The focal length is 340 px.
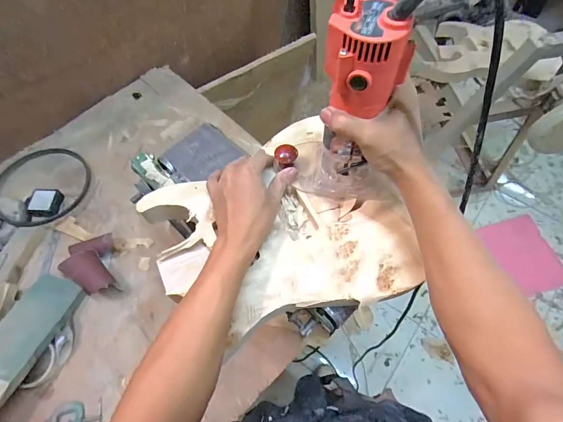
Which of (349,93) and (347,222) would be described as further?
(347,222)

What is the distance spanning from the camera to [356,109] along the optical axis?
1.143ft

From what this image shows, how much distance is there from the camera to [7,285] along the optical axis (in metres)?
0.723

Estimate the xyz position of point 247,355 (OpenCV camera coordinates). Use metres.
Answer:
(-0.067, 0.289, 0.679)

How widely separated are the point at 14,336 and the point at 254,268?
572 millimetres

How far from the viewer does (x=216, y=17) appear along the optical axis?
1138 mm

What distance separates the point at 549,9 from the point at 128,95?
214.8 cm

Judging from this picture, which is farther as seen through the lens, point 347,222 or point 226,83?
point 226,83

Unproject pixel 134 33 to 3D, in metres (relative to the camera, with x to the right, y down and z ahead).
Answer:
(-0.420, -0.507, 0.967)

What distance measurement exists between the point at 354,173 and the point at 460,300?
0.700ft

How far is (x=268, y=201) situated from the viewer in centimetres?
42.7

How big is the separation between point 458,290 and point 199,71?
3.757 feet

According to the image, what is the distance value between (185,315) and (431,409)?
1.242m

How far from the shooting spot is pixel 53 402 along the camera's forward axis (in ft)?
2.144

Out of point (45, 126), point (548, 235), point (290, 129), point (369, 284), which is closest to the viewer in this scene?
point (369, 284)

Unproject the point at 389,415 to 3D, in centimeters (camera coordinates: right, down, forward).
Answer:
(14.6, 27.5, 45.5)

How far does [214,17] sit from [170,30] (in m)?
0.169

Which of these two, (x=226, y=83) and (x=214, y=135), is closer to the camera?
(x=214, y=135)

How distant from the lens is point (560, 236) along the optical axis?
1.502 m

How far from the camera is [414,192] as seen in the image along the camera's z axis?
371mm

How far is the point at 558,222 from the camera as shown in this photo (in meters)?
1.524

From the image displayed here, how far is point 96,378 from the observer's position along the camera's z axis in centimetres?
65.9

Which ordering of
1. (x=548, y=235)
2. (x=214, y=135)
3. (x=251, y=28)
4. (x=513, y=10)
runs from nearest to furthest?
(x=214, y=135)
(x=251, y=28)
(x=548, y=235)
(x=513, y=10)
